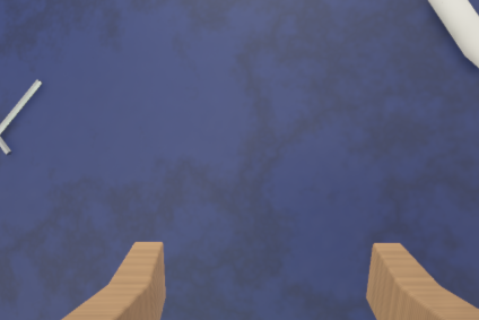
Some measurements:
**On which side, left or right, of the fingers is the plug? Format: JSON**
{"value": "right"}

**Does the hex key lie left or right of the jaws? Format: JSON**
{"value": "left"}

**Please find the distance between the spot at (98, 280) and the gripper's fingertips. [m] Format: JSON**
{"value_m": 0.104}

